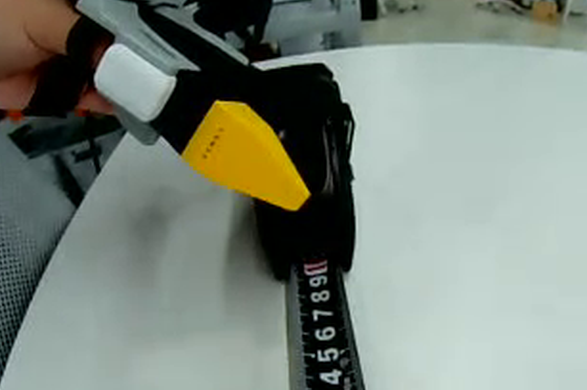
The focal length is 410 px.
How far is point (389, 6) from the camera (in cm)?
354.5
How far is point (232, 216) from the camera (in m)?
0.24
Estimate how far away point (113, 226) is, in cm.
25.1
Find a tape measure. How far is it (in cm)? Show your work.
Position in the image: (327, 377)
Edges: (293, 385), (361, 373)
Span in the image = √((361 − 293)² + (385 − 373)²) = 69 px
True span ≈ 2.6 cm
Depth = focal length × true span / span in the image = 410 × 2.6 / 69 = 15.4 cm
